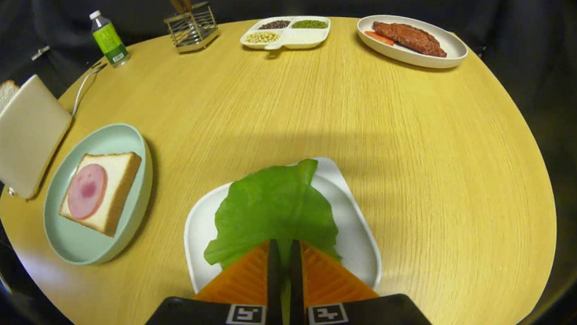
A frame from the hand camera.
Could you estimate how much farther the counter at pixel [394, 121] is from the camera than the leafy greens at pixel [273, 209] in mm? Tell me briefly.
My estimate is 66 mm.
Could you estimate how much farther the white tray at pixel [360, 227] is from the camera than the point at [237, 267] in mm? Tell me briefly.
My estimate is 52 mm.
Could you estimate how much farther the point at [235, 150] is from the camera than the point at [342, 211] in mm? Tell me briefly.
My estimate is 55 mm.
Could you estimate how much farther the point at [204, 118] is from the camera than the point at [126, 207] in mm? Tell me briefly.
My estimate is 75 mm.
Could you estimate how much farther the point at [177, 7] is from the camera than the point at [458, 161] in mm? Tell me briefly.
My estimate is 95 mm.
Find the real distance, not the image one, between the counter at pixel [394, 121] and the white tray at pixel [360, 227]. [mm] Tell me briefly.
Around 137 mm, point to point.
